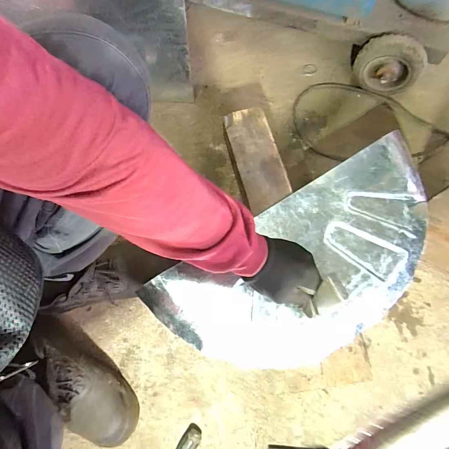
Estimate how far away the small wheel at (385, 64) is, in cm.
68.8
